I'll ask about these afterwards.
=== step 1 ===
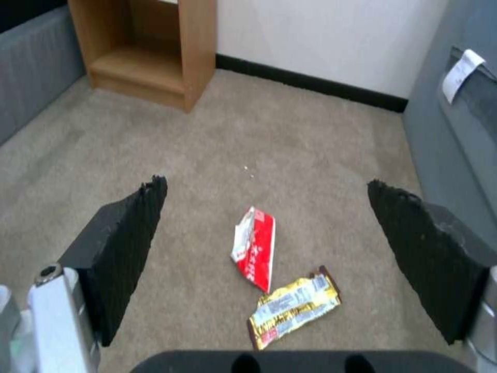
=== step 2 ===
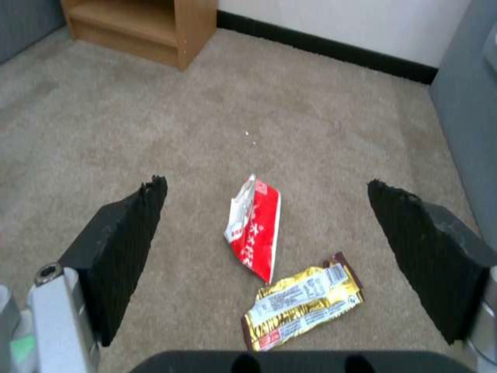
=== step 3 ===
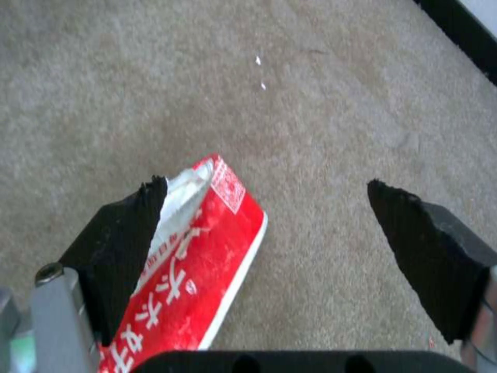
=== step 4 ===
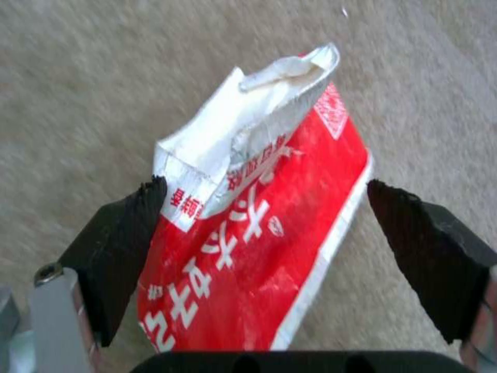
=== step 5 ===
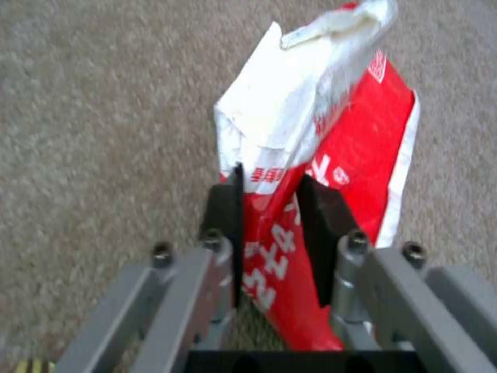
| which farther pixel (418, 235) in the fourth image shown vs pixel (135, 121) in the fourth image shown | pixel (135, 121) in the fourth image shown |
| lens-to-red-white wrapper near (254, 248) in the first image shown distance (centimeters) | 58.5 |
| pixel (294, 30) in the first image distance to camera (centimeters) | 100.1 |
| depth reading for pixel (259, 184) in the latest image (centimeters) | 11.6 |
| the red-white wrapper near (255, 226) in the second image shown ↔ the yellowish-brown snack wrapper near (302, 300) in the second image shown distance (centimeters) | 12.7 |
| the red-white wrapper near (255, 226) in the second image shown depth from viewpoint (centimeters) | 46.5 |
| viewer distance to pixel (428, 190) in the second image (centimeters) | 59.8 |
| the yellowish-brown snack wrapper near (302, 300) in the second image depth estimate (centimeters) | 40.4 |
